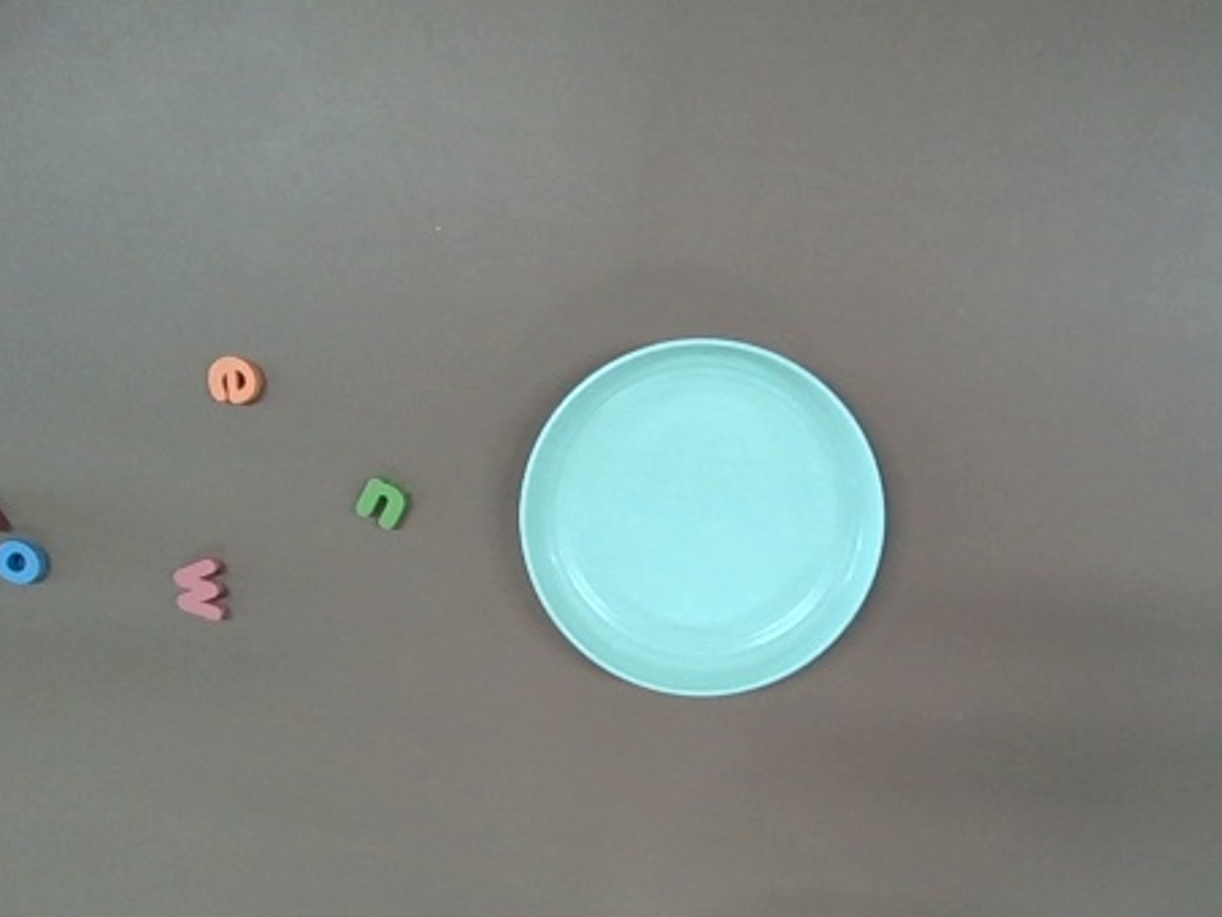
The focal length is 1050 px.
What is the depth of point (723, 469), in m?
0.581
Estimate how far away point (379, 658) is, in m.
0.610
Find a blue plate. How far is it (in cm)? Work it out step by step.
Position in the image: (704, 507)
Edge pixels: (520, 516), (882, 516)
Span in the image = 882 − 520 = 362 px
Actual span ≈ 19.7 cm
Depth = focal length × actual span / span in the image = 1050 × 19.7 / 362 = 57.1 cm
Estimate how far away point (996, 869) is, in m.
0.650
